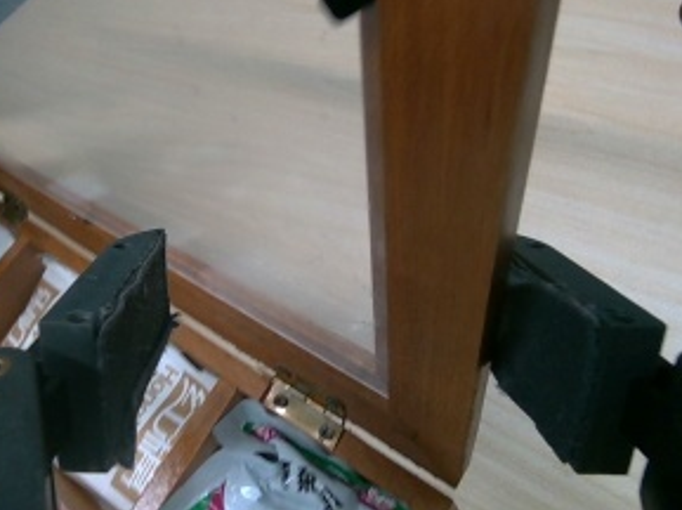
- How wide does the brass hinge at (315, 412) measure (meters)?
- 0.010 meters.
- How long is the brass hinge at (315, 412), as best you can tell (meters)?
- 0.024 meters.
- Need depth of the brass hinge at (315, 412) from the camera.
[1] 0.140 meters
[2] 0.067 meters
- 1
